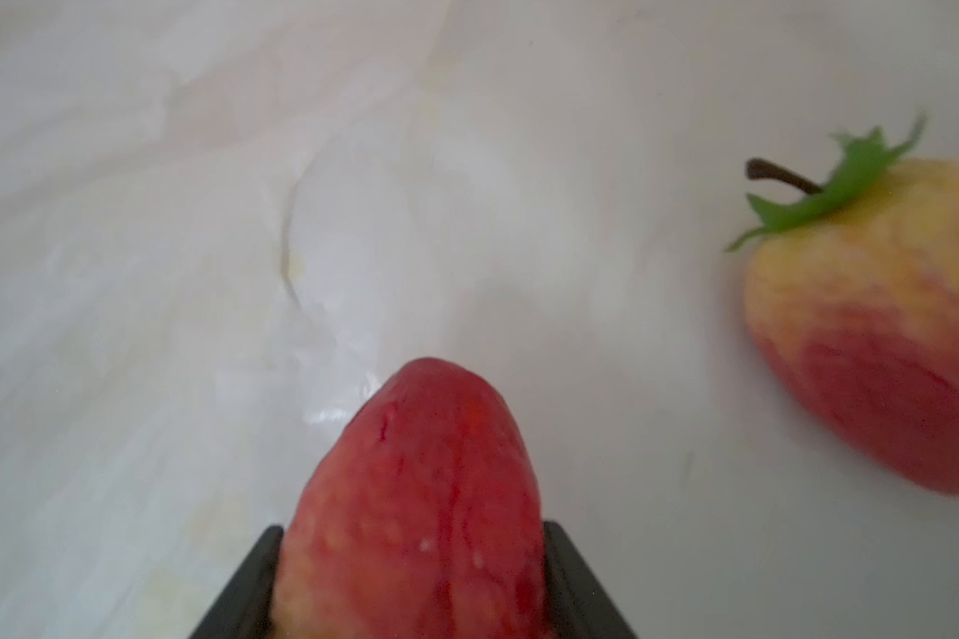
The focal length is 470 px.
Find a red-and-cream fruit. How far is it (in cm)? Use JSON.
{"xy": [407, 614], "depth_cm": 6.2}
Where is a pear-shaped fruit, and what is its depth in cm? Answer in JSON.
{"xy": [910, 279], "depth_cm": 9.8}
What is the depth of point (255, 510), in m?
0.150
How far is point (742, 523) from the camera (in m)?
0.128
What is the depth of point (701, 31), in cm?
16.3
